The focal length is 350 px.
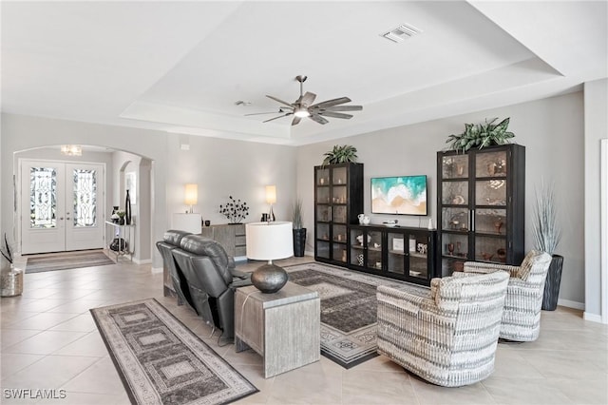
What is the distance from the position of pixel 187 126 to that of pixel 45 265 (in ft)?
14.1

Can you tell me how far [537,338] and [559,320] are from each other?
31.6 inches

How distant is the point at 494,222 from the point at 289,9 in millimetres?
3886

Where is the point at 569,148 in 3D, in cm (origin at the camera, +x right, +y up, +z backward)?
(338, 68, -450)

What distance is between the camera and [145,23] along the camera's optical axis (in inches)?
104

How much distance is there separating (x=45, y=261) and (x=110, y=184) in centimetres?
282

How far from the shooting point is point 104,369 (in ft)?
9.58

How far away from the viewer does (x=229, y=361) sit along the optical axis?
3.06 metres

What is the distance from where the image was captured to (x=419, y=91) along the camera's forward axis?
534 centimetres

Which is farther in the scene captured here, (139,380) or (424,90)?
(424,90)

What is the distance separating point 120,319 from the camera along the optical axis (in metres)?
4.07

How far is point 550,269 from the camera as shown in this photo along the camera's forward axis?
4258 mm

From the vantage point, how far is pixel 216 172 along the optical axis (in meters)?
7.65

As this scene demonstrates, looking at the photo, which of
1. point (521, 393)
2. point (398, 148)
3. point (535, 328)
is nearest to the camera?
point (521, 393)

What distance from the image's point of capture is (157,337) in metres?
3.59

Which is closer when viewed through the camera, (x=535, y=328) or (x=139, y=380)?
(x=139, y=380)

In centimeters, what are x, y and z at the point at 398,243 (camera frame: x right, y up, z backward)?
(162, -71, -607)

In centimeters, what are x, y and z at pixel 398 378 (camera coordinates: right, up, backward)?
(74, -137, -276)

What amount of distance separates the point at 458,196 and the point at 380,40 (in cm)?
273

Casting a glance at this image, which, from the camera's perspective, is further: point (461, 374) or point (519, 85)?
point (519, 85)

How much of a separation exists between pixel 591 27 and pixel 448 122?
291cm

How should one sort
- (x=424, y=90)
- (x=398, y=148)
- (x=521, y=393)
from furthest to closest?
(x=398, y=148), (x=424, y=90), (x=521, y=393)

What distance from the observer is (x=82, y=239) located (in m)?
9.57
